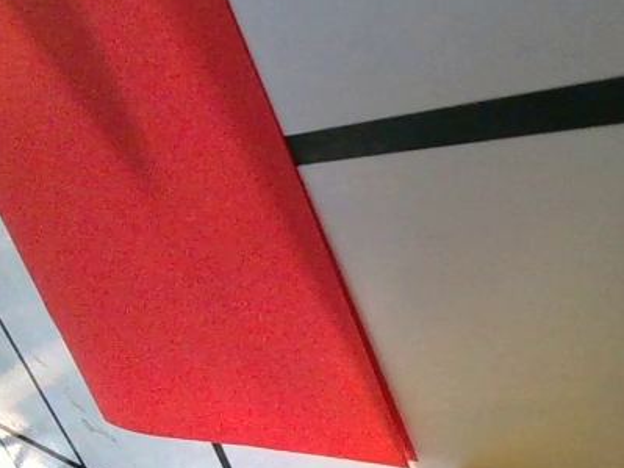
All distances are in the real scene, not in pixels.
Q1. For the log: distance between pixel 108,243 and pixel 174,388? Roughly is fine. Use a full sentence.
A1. The real-world distance between pixel 108,243 and pixel 174,388 is approximately 3 centimetres.

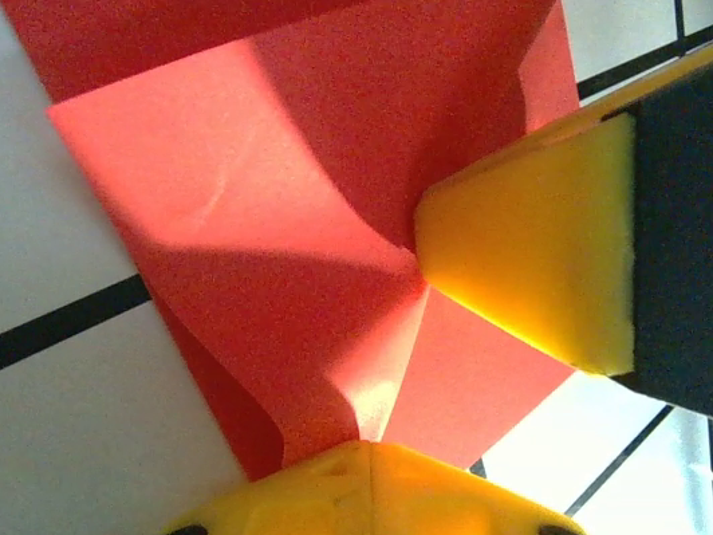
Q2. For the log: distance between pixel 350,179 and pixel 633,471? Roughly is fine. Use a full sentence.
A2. The real-world distance between pixel 350,179 and pixel 633,471 is approximately 13 centimetres.

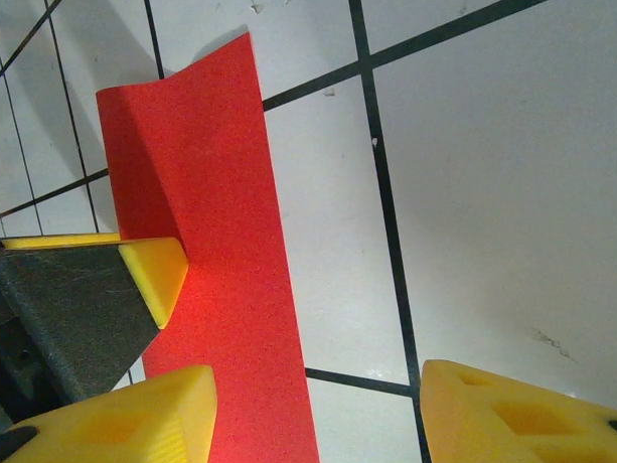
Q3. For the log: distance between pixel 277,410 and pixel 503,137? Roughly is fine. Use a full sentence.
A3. The real-world distance between pixel 277,410 and pixel 503,137 is approximately 13 centimetres.

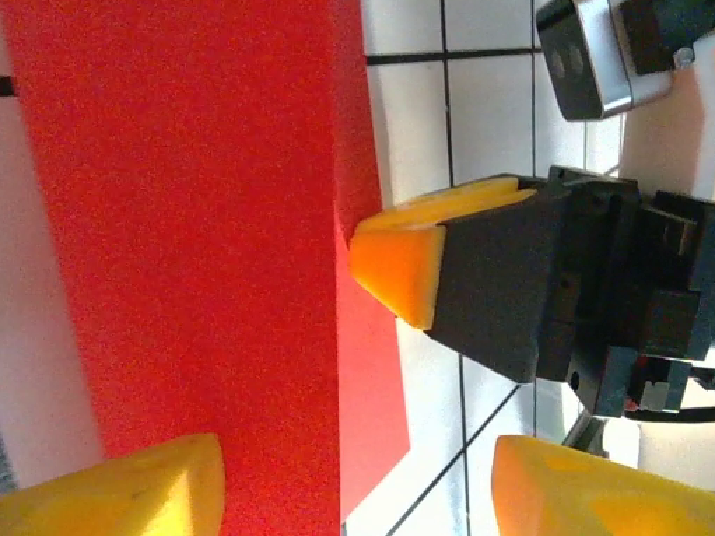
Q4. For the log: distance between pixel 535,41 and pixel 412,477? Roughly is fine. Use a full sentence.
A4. The real-world distance between pixel 535,41 and pixel 412,477 is approximately 24 centimetres.

